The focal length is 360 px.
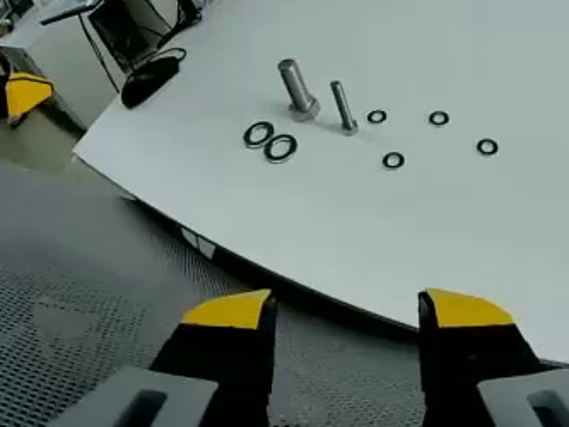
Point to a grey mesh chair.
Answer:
(35, 310)

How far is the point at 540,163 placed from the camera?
0.25 metres

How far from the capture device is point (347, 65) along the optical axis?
0.40m

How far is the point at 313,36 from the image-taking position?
0.45 m

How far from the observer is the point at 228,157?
38.5cm

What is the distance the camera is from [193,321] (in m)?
0.10

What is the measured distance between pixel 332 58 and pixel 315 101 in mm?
89

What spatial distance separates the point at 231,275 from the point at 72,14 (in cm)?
58.5

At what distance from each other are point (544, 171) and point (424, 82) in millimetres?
160

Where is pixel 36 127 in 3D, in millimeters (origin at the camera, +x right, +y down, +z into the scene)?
(-2464, -677, 2875)

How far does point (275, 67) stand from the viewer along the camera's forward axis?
441 millimetres

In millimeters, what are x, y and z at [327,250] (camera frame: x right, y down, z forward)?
(34, 30, 290)

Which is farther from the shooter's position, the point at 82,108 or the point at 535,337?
the point at 82,108

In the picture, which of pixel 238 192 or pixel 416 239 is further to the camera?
pixel 238 192

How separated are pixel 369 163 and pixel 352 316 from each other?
0.449 feet

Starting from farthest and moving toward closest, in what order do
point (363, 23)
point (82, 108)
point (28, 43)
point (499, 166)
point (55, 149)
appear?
point (55, 149) → point (82, 108) → point (28, 43) → point (363, 23) → point (499, 166)

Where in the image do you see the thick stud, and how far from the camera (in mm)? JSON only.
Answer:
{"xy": [298, 89], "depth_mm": 343}

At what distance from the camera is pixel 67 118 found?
263.4cm

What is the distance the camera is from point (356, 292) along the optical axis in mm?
264
